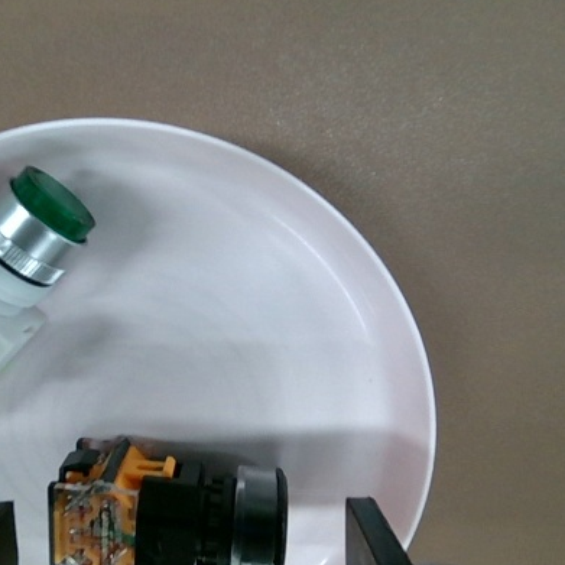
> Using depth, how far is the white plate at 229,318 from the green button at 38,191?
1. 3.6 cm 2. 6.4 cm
2.
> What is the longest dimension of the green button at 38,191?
2.2 cm
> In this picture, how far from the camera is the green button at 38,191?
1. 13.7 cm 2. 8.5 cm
1.
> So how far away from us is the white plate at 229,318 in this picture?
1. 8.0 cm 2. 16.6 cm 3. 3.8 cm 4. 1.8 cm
2.
